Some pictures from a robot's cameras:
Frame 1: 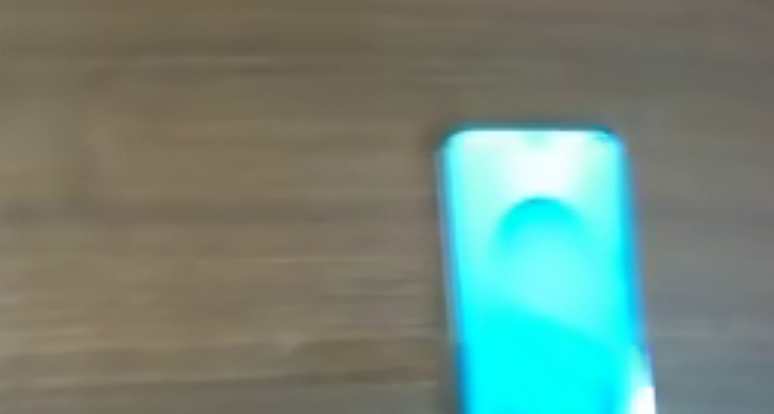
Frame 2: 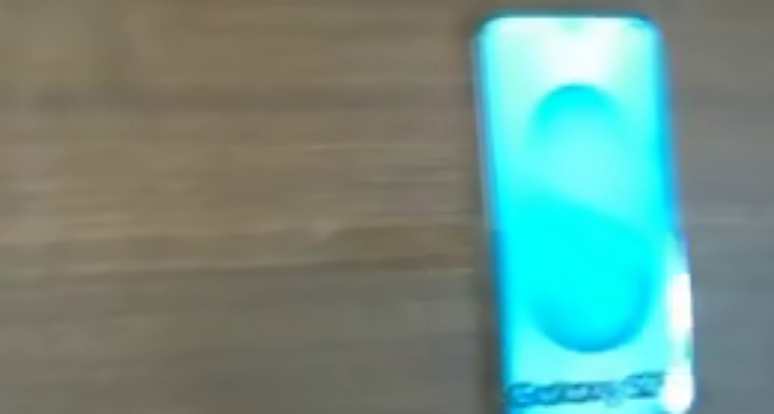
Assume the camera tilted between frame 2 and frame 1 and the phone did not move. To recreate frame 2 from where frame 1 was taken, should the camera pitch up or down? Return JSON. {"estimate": "down"}
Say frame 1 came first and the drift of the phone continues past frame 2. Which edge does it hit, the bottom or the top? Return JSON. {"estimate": "the top"}
